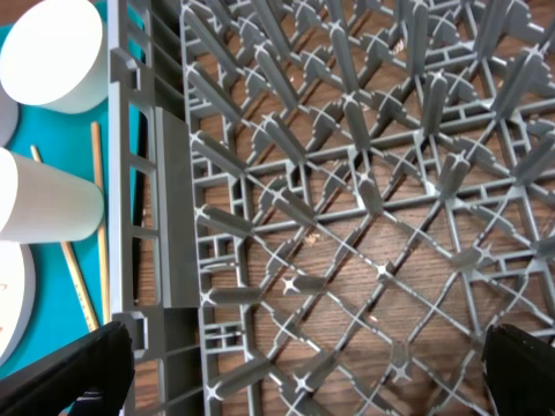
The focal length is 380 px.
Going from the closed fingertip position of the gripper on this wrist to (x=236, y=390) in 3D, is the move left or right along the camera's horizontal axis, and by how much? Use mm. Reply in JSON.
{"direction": "left", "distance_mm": 32}

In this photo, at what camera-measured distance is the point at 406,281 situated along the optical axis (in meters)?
0.273

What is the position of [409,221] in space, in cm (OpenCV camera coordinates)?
(10.0, 1.0, 27.6)

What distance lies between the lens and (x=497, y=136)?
27.0 centimetres

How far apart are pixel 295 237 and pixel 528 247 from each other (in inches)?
6.57

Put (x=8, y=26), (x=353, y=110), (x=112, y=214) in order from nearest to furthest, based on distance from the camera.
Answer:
(x=353, y=110) < (x=112, y=214) < (x=8, y=26)

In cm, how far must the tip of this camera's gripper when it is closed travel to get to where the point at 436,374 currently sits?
19.3

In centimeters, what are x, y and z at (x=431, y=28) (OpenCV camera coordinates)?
(12.7, -14.8, 29.6)

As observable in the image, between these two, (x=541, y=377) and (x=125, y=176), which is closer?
(x=541, y=377)

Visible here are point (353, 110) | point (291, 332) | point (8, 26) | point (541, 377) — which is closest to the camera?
point (541, 377)

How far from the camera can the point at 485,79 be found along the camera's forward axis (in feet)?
0.912

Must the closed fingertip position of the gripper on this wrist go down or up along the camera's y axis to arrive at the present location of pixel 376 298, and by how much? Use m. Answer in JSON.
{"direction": "down", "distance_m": 0.034}

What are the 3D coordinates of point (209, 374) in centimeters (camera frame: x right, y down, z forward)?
(-5.2, 13.0, 29.6)

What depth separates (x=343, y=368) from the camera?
26.9cm

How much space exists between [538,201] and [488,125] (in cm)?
6.6

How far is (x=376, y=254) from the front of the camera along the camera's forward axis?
284 mm

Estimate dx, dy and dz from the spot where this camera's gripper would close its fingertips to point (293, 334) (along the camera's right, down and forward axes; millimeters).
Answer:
(4, 56, 172)

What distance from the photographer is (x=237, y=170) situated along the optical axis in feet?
1.017

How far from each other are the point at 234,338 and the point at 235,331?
13 mm

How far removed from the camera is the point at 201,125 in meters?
0.366

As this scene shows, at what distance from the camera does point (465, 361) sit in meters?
0.242

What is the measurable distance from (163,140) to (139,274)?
0.129 meters

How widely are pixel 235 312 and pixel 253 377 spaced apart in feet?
0.226

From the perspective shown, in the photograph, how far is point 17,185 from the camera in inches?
11.45

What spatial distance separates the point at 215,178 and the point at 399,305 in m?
0.183

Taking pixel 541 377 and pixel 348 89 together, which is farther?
pixel 348 89
